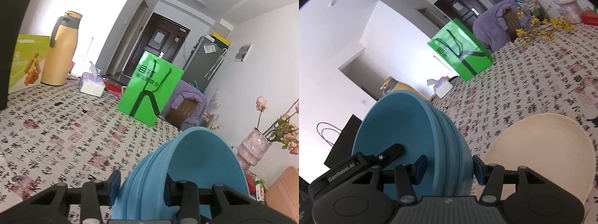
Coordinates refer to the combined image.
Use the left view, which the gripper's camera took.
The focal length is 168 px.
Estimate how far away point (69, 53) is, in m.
0.592
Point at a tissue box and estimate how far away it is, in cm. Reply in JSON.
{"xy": [92, 86], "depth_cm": 69.4}
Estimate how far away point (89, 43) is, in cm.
261.6
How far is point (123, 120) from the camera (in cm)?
66.0
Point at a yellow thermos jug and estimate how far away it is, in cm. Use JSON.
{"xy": [61, 51], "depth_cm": 55.4}
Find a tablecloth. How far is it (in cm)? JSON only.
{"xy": [53, 141], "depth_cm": 38.6}
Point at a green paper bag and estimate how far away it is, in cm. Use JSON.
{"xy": [152, 89], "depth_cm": 66.8}
